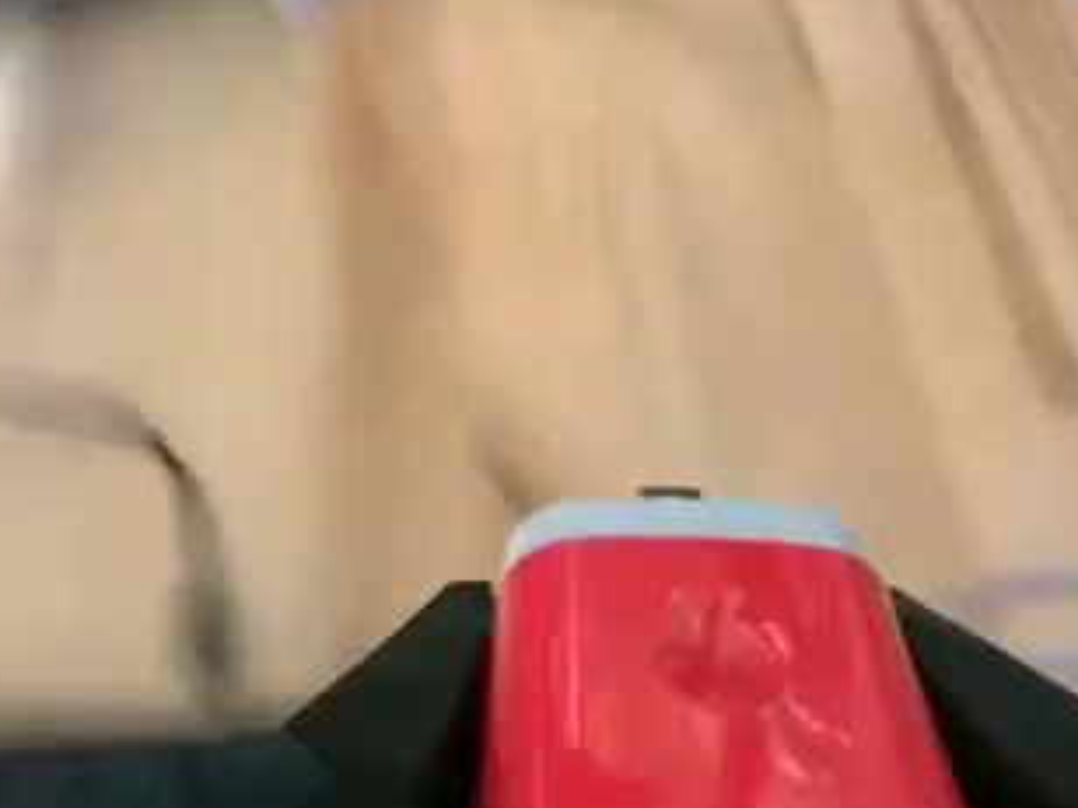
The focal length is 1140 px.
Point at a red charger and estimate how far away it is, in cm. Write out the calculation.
Location: (719, 760)
Edges: (481, 776), (953, 776)
Apparent span = 953 − 481 = 472 px
Actual span ≈ 2.9 cm
Depth = focal length × actual span / apparent span = 1140 × 2.9 / 472 = 7.0 cm
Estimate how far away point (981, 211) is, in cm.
37.3
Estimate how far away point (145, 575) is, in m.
0.345
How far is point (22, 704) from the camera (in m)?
0.327
